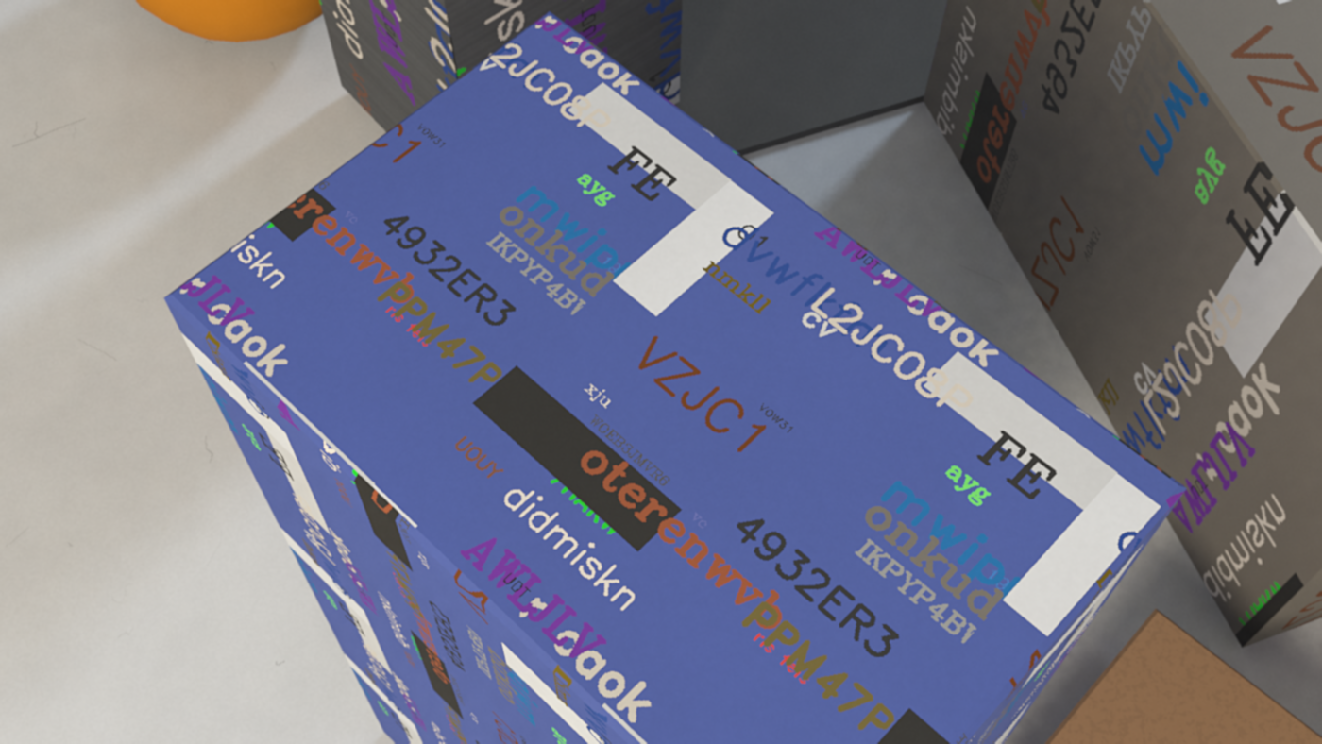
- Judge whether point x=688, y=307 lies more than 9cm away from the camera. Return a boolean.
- true
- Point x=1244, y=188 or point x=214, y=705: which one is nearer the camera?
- Point x=1244, y=188 is closest.
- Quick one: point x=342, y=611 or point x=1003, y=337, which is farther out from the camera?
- Point x=1003, y=337.
